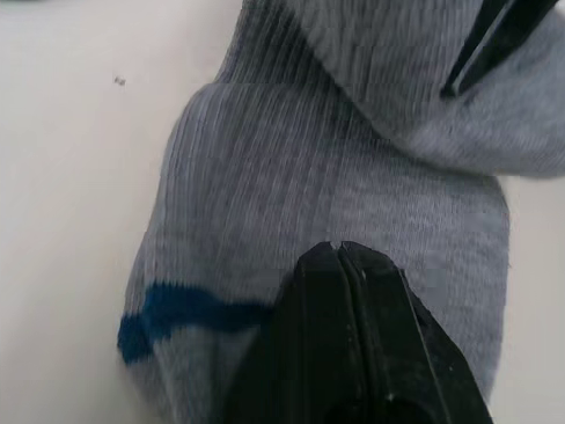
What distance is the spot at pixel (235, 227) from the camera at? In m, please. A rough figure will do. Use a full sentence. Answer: The estimated depth of the spot at pixel (235, 227) from the camera is 0.10 metres.
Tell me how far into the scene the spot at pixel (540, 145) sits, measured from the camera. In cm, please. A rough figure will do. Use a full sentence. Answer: The z-distance from the camera to the spot at pixel (540, 145) is 10 centimetres.
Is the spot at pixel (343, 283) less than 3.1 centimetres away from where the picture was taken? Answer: no
